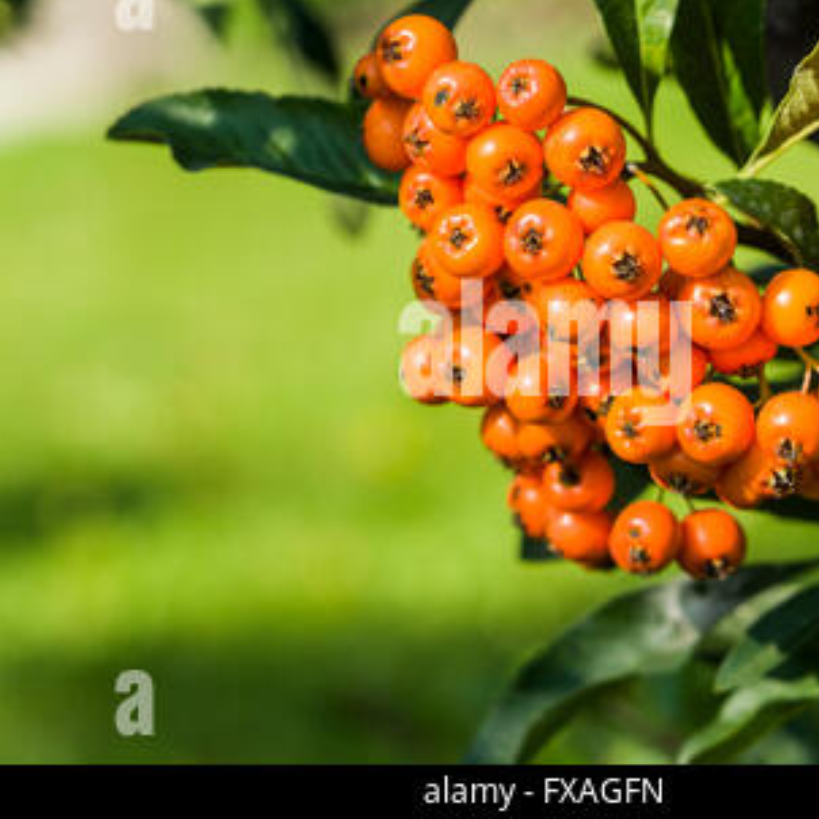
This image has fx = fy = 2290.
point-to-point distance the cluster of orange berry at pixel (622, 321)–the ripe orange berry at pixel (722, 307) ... 0.9 cm
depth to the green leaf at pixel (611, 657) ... 27.5 cm
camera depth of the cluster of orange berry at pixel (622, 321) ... 20.4 cm
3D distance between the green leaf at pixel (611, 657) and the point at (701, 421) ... 7.4 cm
